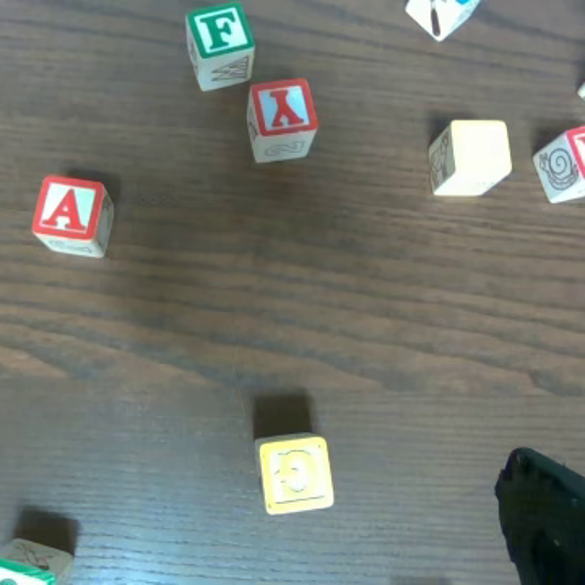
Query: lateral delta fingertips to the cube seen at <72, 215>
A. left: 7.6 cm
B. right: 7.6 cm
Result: A
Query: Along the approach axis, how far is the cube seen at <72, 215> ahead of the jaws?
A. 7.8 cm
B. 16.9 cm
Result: B
